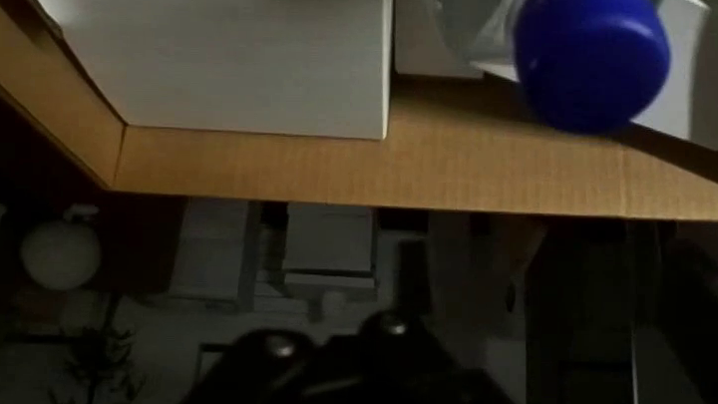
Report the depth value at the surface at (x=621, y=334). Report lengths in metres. About 2.1 m
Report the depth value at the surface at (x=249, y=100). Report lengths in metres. About 0.4 m
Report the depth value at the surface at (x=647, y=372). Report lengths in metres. About 2.0 m
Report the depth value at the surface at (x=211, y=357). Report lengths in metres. About 3.1 m
